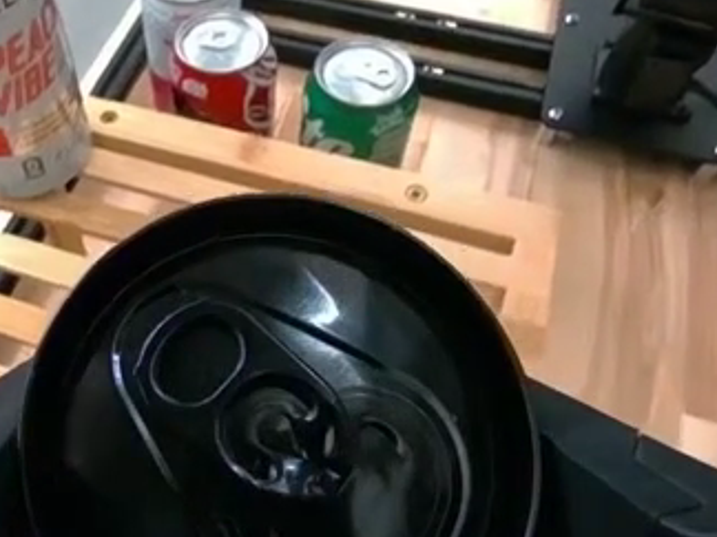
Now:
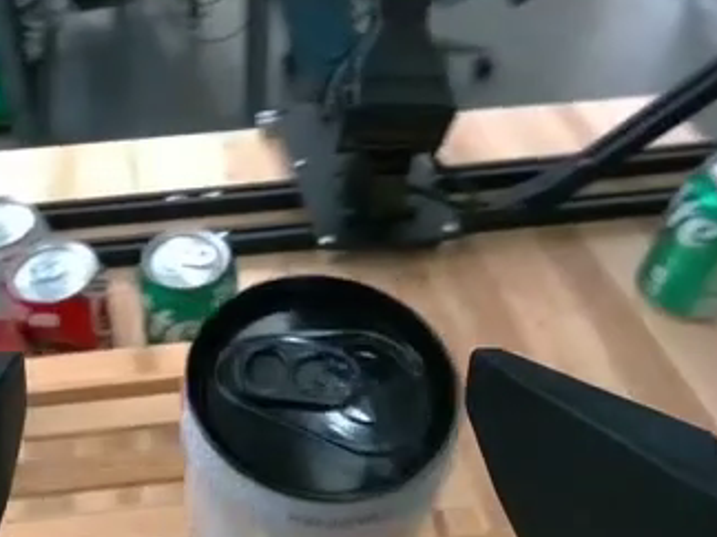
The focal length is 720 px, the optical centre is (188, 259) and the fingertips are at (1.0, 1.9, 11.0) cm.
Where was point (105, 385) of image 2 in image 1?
[198, 158]
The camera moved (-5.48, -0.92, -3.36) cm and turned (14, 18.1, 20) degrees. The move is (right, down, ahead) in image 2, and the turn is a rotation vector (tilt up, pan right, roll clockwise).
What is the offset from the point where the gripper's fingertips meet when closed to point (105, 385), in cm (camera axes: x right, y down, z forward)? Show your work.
In image 1: (198, 158)
Lens distortion: small
Corrected for the turn = (198, 158) rotated by (-14, -18.1, -20) degrees = (-38, 376)
Parallax in x = -38 - 105 = -143 px
Pixels from centre = -38 - 188 = -226 px
Depth = (focal length * move right - pixels from centre * move ahead) / parallax = (720 * (-5.48) - (-226) * (-3.36)) / (-143) = (-3945.6 - 759.36) / (-143) = -4704.96 / (-143) = 32.9 cm
Right of the camera = (x - centre x) * depth / focal length = (105 - 188) * 32.9 / 720 = -3.8 cm
Down from the camera = (y - centre y) * depth / focal length = (385 - 259) * 32.9 / 720 = 5.8 cm
Offset = (right, down, depth) - fingertips = (-3.8, 5.8, 32.9) - (1.0, 1.9, 11.0) = (-4.8, 3.9, 21.9) cm
Between the fingers? no
